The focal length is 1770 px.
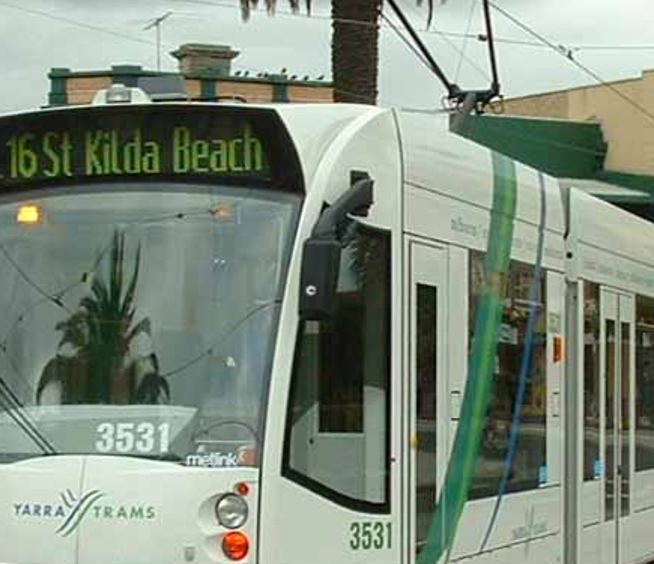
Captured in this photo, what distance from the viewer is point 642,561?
15969 millimetres

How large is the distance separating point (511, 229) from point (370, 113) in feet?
7.44

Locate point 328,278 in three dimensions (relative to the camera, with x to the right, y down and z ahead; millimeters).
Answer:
(8, -15, 9096)

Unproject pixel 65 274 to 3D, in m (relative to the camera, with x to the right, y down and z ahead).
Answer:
(-1.46, -0.04, 9.84)

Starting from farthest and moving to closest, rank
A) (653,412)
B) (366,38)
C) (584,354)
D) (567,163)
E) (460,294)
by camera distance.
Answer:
(567,163) > (366,38) > (653,412) > (584,354) > (460,294)

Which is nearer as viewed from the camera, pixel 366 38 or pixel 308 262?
pixel 308 262

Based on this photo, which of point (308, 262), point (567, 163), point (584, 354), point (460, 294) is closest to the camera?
point (308, 262)

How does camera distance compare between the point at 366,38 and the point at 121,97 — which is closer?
the point at 121,97

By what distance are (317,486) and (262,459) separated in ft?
1.44

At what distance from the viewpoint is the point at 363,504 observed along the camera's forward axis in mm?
9734

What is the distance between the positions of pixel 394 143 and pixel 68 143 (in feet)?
6.20

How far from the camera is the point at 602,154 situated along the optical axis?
5815cm

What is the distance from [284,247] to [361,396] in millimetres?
952

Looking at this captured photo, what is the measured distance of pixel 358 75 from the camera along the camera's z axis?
2058 centimetres

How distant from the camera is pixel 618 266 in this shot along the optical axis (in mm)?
15086

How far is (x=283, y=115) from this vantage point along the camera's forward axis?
9.83 metres

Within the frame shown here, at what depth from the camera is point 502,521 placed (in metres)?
11.8

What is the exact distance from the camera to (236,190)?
9749 millimetres

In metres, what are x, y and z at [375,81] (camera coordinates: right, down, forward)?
(0.56, -2.32, 20.65)

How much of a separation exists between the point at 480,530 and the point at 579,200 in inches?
143

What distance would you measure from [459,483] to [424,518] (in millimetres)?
655

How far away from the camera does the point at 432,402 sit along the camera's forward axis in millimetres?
10528

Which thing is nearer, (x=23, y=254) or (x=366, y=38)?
(x=23, y=254)
